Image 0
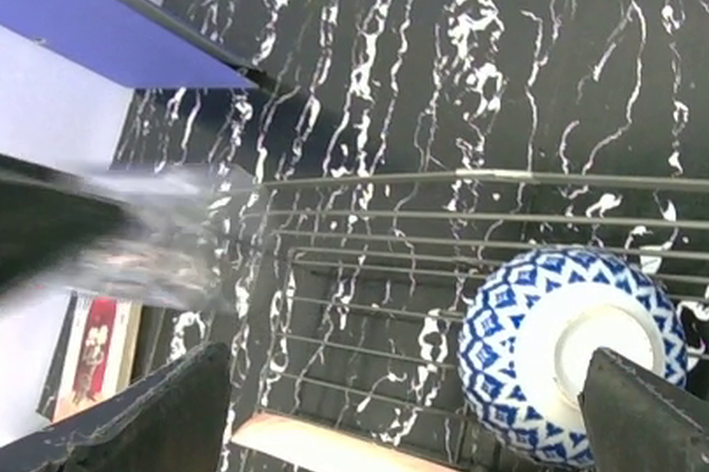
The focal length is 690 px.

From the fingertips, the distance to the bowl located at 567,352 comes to 0.173 m.
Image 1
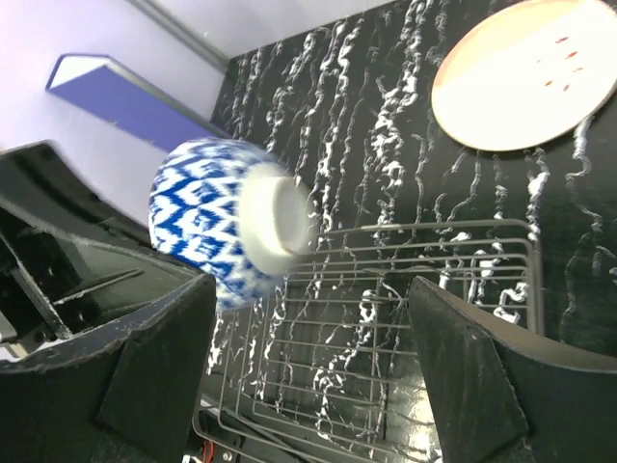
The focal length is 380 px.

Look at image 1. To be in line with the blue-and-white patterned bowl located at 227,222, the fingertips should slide 0.043 m to the left.
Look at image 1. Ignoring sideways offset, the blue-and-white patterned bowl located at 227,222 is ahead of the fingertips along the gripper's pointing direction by 0.051 m.
